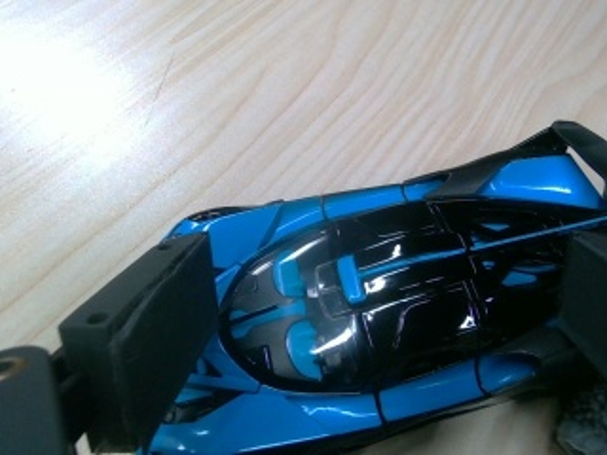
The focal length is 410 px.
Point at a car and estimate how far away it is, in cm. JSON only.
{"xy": [387, 283], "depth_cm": 9.4}
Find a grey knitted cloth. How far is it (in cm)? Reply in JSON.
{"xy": [602, 429], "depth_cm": 9.8}
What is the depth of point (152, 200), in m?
0.14
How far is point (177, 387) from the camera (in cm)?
7.4
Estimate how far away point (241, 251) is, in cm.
11.0
